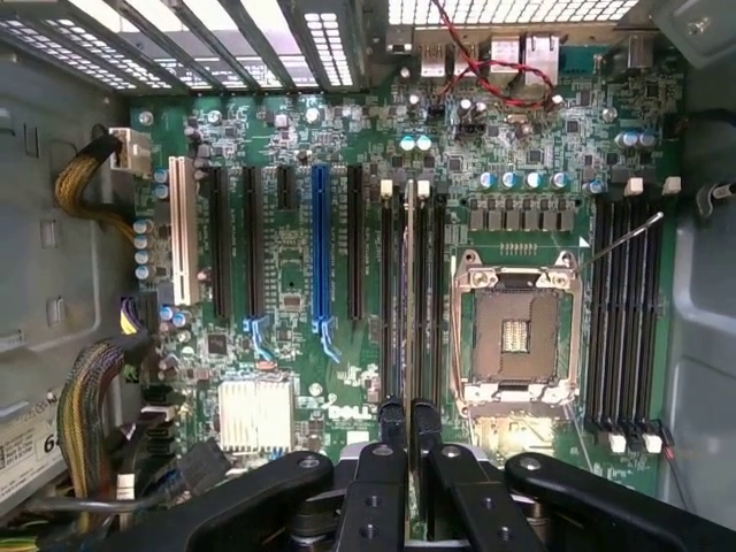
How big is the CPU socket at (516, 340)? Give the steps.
Physical size ≈ 8.2 cm
Endpoints: (516, 266), (516, 403)
Size in pixels = 403 − 266 = 137 px
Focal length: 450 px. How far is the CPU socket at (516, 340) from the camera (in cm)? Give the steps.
Distance = focal length × physical size ÷ size in pixels = 450 × 8.2 ÷ 137 = 26.9 cm
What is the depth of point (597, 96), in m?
0.26
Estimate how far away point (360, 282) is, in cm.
26.9
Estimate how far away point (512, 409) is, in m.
0.27
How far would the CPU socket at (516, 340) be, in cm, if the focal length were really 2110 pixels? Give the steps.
Distance = focal length × physical size ÷ size in pixels = 2110 × 8.2 ÷ 137 = 126.3 cm
